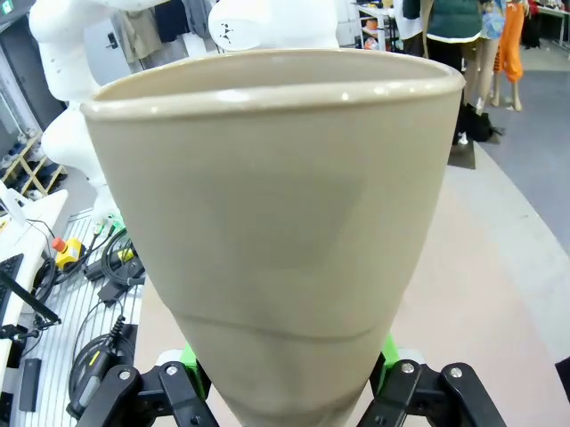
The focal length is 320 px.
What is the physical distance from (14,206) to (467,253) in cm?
114.2

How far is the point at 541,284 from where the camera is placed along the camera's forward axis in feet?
3.904

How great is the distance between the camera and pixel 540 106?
215.7 cm

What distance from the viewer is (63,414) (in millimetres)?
504

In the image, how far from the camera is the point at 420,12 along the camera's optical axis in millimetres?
1444

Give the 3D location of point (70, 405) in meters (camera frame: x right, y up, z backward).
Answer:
(-0.434, -0.360, -0.471)

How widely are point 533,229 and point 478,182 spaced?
0.462m

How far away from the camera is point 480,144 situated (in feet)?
6.362

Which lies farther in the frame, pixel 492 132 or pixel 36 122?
pixel 36 122

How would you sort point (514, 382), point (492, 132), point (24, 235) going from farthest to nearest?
point (492, 132), point (24, 235), point (514, 382)

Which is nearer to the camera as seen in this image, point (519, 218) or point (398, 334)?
point (398, 334)

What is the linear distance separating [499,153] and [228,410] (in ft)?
7.382

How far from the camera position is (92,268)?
0.745m

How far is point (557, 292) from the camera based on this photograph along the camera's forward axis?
1137mm

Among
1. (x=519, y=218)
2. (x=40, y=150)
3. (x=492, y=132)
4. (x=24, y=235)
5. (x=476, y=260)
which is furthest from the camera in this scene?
(x=40, y=150)

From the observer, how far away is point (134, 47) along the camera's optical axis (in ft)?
9.437

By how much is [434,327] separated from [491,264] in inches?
5.78

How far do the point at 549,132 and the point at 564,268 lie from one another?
4.500 ft

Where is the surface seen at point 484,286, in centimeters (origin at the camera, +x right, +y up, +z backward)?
(28.9, -8.9, -40.8)

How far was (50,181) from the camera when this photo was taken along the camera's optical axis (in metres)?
2.552

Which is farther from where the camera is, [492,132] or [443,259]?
[492,132]

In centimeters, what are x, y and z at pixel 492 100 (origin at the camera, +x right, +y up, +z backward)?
(177.1, 108.2, -225.0)

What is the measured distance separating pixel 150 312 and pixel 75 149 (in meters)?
0.440
